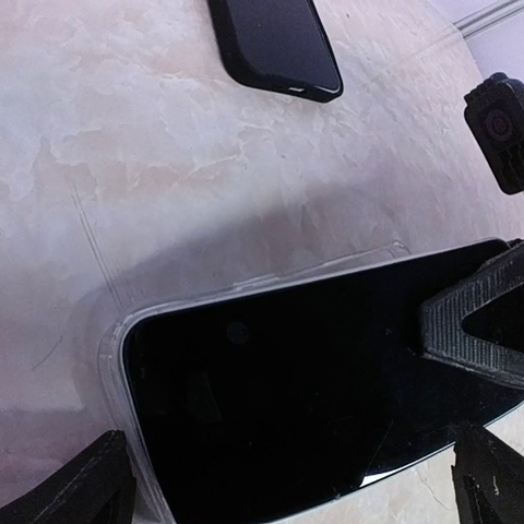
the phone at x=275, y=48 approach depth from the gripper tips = 136 millimetres.
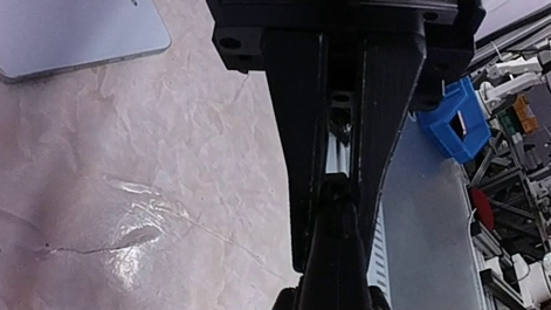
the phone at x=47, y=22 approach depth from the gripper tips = 143 millimetres.
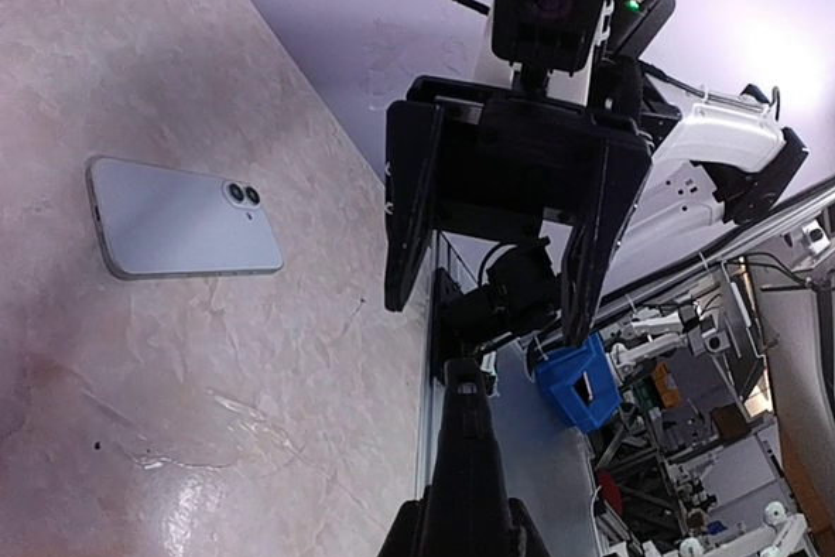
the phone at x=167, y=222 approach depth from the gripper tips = 177 millimetres.
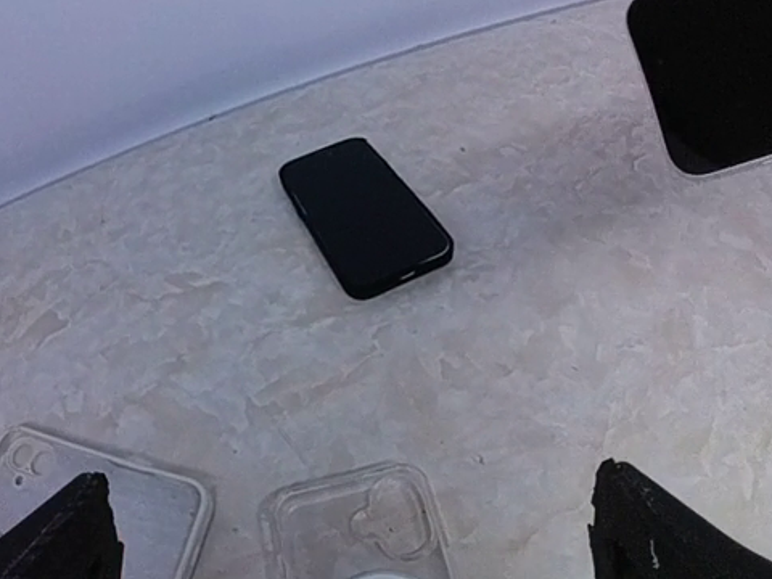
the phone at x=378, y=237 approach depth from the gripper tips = 264 millimetres.
